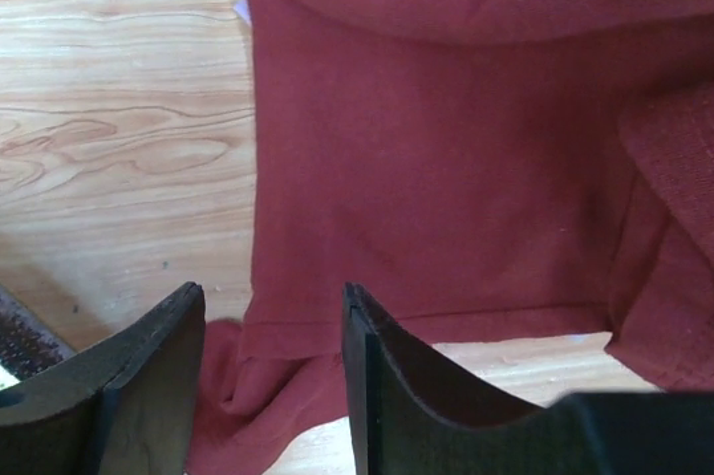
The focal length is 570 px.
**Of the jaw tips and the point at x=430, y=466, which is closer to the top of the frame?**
the jaw tips

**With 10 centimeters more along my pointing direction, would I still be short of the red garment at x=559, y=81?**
no

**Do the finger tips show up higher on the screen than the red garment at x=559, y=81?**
no

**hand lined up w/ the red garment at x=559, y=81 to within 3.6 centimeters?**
no

